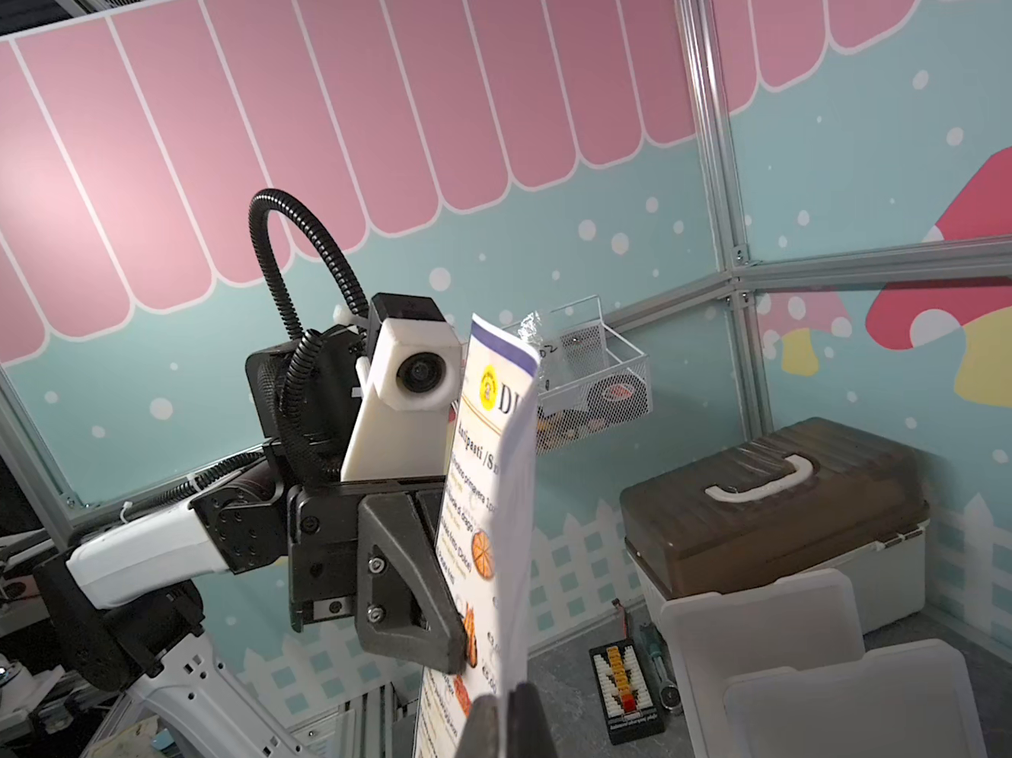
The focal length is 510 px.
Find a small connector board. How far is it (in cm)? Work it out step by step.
Pixel: (632, 715)
Edge pixels: (610, 643), (638, 738)
Apparent size = √((638 − 610)² + (738 − 643)²) = 99 px
Physical size ≈ 13.2 cm
Depth = focal length × physical size ÷ apparent size = 510 × 13.2 ÷ 99 = 68.0 cm
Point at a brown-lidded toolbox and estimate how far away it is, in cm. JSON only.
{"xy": [805, 499], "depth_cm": 59.4}
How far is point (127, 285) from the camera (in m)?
0.645
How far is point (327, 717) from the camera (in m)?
0.823
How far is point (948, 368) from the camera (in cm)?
57.5
